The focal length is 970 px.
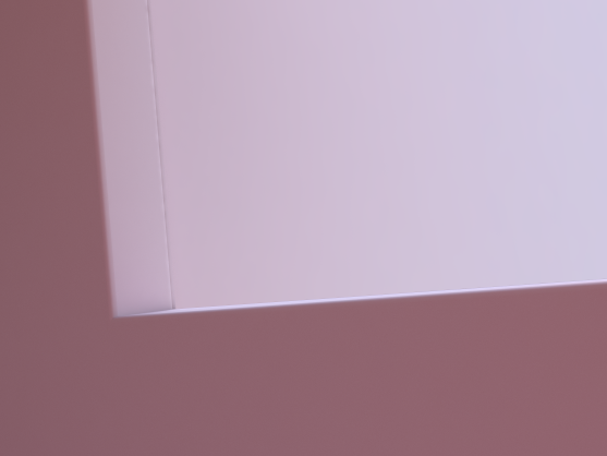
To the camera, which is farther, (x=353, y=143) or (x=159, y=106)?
(x=353, y=143)

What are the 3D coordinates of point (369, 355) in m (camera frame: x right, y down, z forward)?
(0.15, 0.28, 2.16)

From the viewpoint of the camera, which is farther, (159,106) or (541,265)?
(541,265)

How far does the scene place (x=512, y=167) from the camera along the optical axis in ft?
15.4

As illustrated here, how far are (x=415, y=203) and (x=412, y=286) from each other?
35 cm

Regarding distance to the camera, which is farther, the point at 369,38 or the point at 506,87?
the point at 506,87

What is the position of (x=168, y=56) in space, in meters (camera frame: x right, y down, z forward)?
(-0.44, -0.56, 3.18)

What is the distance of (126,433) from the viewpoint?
2.77 m

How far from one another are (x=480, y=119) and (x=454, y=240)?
615 millimetres

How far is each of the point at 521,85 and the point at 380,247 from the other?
141cm

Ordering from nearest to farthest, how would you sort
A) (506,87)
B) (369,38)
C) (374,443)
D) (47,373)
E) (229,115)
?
1. (374,443)
2. (47,373)
3. (229,115)
4. (369,38)
5. (506,87)

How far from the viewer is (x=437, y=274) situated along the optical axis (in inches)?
164

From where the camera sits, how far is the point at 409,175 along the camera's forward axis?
4.09 m

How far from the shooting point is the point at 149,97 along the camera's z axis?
3007 millimetres

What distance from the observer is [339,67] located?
382 centimetres

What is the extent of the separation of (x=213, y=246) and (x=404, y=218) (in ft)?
3.54

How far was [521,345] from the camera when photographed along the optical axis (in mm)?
1908

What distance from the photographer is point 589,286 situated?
5.96 ft

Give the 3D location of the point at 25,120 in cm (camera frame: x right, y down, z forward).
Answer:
(-91, -35, 311)

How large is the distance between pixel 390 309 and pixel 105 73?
1.27 metres

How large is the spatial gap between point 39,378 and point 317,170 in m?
1.29

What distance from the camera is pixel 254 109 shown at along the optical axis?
3.45 meters

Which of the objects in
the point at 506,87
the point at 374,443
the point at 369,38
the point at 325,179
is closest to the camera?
the point at 374,443
